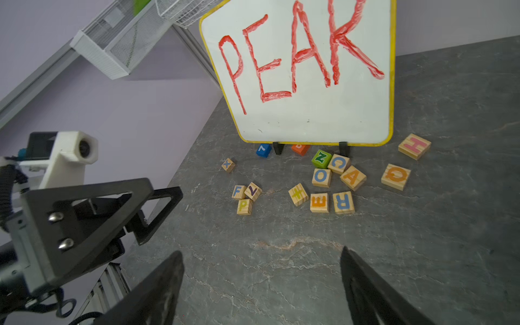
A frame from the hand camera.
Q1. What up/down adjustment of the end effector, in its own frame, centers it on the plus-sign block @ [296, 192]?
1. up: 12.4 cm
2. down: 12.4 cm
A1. 2. down: 12.4 cm

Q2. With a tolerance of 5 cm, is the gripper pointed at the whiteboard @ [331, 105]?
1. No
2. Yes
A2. 1. No

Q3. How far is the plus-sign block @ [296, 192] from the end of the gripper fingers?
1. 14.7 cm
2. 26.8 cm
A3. 2. 26.8 cm

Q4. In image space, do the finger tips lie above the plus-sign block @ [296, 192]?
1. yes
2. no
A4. 2. no

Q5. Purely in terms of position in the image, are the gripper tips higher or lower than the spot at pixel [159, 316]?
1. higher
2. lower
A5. 1. higher

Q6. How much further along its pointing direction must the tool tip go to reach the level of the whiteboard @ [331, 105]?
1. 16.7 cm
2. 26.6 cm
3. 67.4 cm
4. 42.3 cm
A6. 2. 26.6 cm

